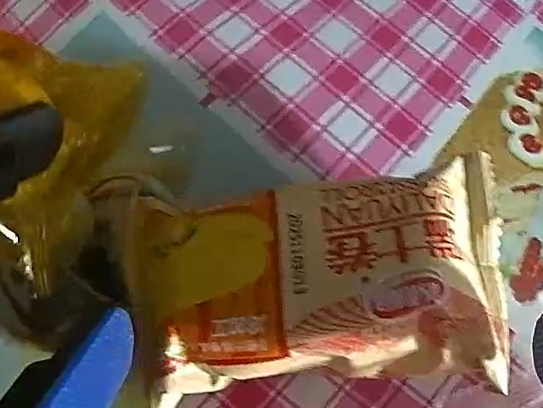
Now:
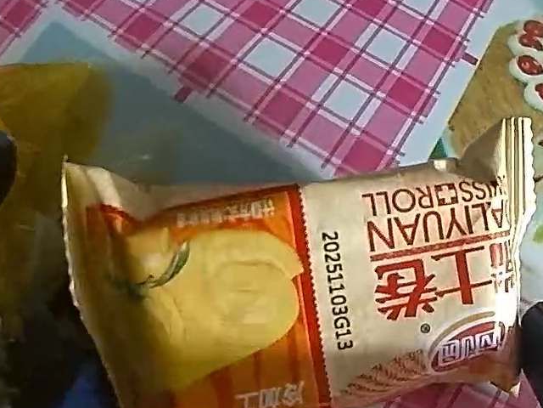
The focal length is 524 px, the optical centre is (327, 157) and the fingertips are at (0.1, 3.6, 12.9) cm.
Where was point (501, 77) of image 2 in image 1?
[490, 123]
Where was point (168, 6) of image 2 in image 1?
[205, 14]
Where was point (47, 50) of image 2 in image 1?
[93, 40]
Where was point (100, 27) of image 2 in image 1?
[143, 25]
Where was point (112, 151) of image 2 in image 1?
[142, 141]
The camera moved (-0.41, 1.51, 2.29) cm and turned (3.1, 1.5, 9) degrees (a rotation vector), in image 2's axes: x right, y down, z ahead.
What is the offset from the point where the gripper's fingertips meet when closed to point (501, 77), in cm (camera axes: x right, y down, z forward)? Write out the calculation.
Same point in image 1: (490, 123)
Lens distortion: small
Corrected for the turn = (490, 123) rotated by (-3.1, -1.5, -9) degrees = (470, 128)
Shift in y = 128 − 77 = 51 px
Pixels from centre = 128 − 157 = -29 px
Depth = (focal length × move down − pixels from centre × move ahead) / shift = (524 × 1.51 − (-29) × 2.29) / 51 = (791.24 − (-66.41)) / 51 = 857.65 / 51 = 16.8 cm
Right of the camera ≈ 5.8 cm
Down from the camera ≈ -2.7 cm
Offset = (right, down, depth) − fingertips = (5.8, -2.7, 16.8) − (0.1, 3.6, 12.9) = (5.7, -6.3, 3.9) cm
If I closed now, would that point be between the fingertips? no
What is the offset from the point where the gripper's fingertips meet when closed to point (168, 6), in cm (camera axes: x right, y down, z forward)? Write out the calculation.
Same point in image 1: (205, 14)
Lens distortion: significant, but it mostly cancels in the depth
Corrected for the turn = (205, 14) rotated by (-3.1, -1.5, -9) degrees = (173, 65)
Shift in y = 65 − 6 = 59 px
Pixels from centre = 65 − 157 = -92 px
Depth = (focal length × move down − pixels from centre × move ahead) / shift = (524 × 1.51 − (-92) × 2.29) / 59 = (791.24 − (-210.68)) / 59 = 1001.92 / 59 = 17.0 cm
Right of the camera ≈ -5.5 cm
Down from the camera ≈ -5.2 cm
Offset = (right, down, depth) − fingertips = (-5.5, -5.2, 17.0) − (0.1, 3.6, 12.9) = (-5.6, -8.8, 4.1) cm
If I closed now, would that point be between the fingertips? no
